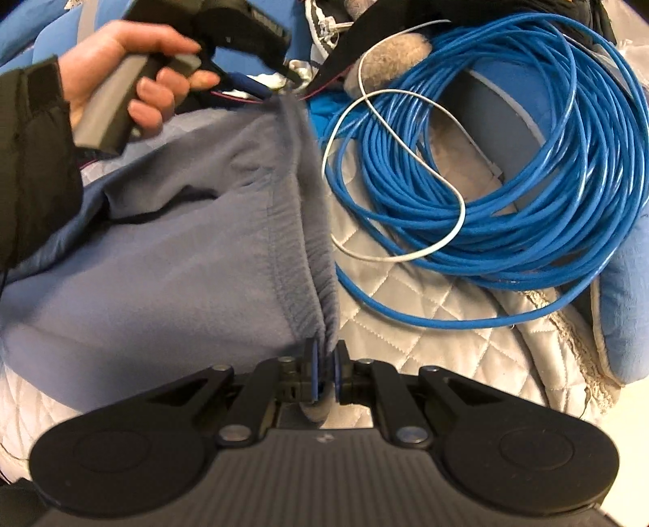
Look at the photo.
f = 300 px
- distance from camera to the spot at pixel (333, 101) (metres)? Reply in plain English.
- Relative to the camera, the spot at pixel (333, 101) sits at a depth of 0.356 m.
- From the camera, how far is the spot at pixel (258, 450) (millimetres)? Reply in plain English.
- The spot at pixel (258, 450) has a depth from the camera of 51 mm.
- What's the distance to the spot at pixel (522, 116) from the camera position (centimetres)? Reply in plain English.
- Along the camera's viewing axis, the spot at pixel (522, 116) is 19.3 cm out.
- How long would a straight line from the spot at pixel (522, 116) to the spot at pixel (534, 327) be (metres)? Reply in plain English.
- The straight-line distance between the spot at pixel (522, 116) and the spot at pixel (534, 327) is 0.178 m.
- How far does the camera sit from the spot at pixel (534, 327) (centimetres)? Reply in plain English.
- In camera coordinates, the spot at pixel (534, 327) has a depth of 17.4 cm.
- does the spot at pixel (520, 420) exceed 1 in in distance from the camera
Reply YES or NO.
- YES
